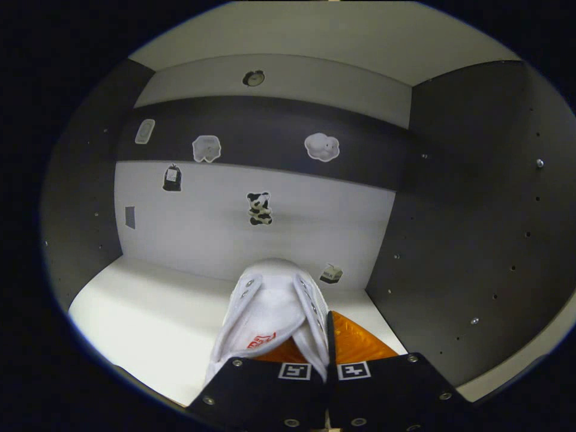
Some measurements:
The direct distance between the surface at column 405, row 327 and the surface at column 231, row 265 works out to 0.283 meters.
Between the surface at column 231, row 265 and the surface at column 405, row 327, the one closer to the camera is the surface at column 405, row 327.
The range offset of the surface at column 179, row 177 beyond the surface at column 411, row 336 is 0.099 meters.
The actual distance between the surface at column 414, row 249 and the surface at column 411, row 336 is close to 0.133 meters.
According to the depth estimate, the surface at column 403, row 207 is 0.241 meters from the camera.
